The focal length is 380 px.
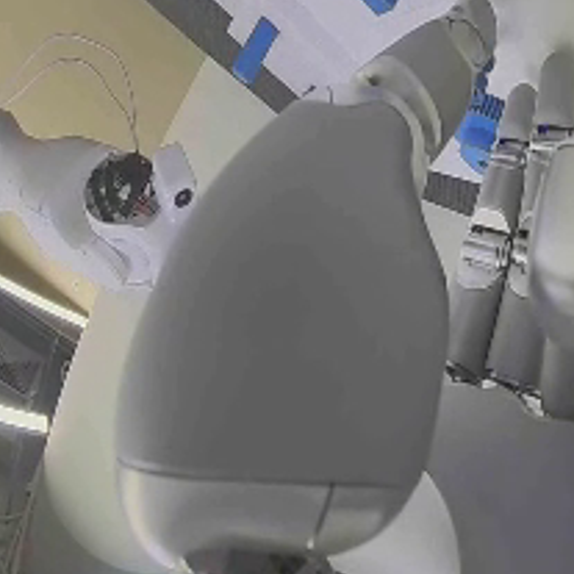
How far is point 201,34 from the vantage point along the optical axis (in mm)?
547

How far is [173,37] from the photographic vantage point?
1.916 m

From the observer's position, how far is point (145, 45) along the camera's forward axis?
194.5 centimetres

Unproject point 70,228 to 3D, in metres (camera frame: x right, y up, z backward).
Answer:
(-0.225, 0.035, -0.374)

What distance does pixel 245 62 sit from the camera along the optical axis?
0.783 ft

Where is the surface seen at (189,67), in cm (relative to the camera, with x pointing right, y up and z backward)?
(-60.4, 95.4, -203.3)

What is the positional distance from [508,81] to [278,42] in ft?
0.581

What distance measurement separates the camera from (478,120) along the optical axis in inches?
5.93

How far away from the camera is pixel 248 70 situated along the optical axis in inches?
9.45

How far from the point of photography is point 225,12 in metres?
0.347

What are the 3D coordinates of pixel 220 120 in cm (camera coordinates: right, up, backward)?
(-37.6, 68.0, -195.2)

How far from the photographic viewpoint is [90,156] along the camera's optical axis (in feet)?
1.272

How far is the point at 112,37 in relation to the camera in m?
1.898
